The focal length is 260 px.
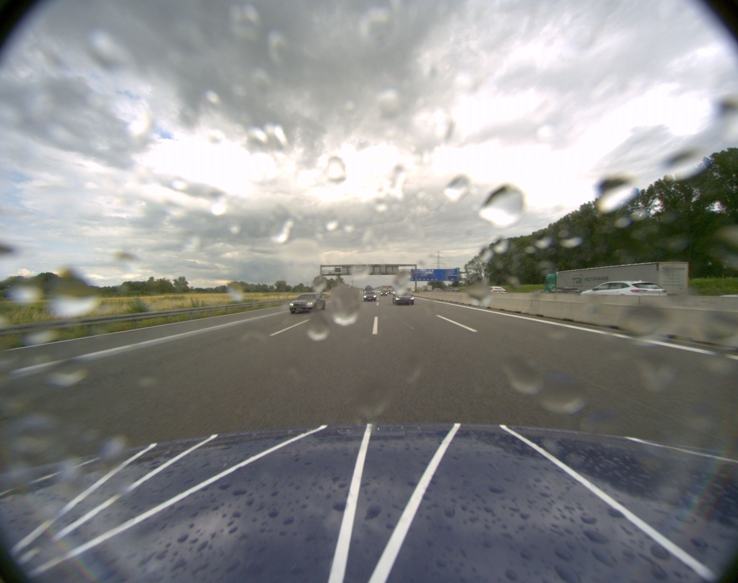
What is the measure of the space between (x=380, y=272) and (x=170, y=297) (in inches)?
1852

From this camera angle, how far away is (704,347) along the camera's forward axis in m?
6.39

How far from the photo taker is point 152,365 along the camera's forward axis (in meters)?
6.34

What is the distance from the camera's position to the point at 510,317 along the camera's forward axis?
1352 cm

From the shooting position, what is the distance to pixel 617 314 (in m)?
8.90

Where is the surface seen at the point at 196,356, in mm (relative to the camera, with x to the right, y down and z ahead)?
(-4831, 1709, 7183)

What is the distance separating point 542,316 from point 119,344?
17.9 metres

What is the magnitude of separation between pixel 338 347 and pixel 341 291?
33167 mm

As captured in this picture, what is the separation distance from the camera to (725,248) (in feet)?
221

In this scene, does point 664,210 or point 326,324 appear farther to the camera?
point 664,210

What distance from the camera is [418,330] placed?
33.5ft

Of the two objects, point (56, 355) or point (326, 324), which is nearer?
point (56, 355)

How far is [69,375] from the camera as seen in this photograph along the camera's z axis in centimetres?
572

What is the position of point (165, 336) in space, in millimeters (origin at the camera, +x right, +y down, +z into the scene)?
(-8411, 1733, 10634)

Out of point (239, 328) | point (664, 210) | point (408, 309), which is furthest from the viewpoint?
point (664, 210)

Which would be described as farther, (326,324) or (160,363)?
(326,324)

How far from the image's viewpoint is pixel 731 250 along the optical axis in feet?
217

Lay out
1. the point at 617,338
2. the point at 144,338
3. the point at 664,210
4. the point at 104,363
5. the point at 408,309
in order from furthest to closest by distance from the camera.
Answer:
the point at 664,210, the point at 408,309, the point at 144,338, the point at 617,338, the point at 104,363

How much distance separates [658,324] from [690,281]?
83.2ft

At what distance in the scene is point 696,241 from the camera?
238ft

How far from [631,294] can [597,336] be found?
10.1m

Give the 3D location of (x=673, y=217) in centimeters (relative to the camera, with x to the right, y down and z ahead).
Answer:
(9259, -2335, 7918)

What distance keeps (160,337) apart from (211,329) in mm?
1992
